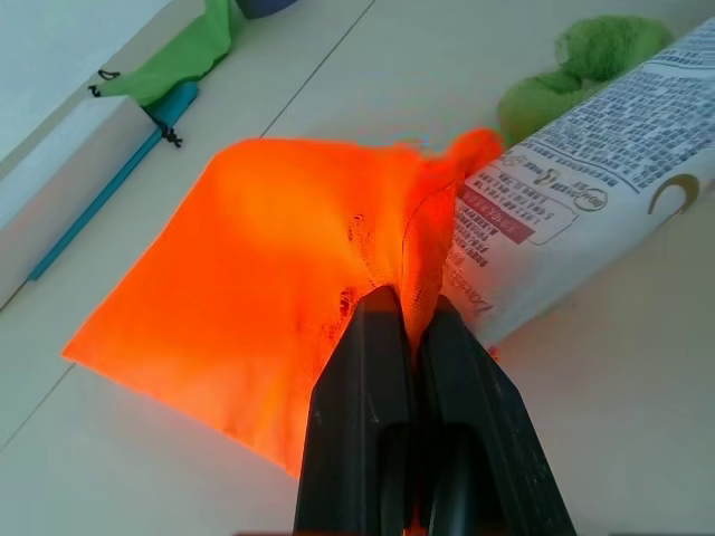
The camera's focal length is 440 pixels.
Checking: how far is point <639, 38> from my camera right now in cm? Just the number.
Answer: 17.5
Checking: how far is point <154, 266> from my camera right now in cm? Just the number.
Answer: 20.6
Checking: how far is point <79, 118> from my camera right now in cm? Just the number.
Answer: 38.1
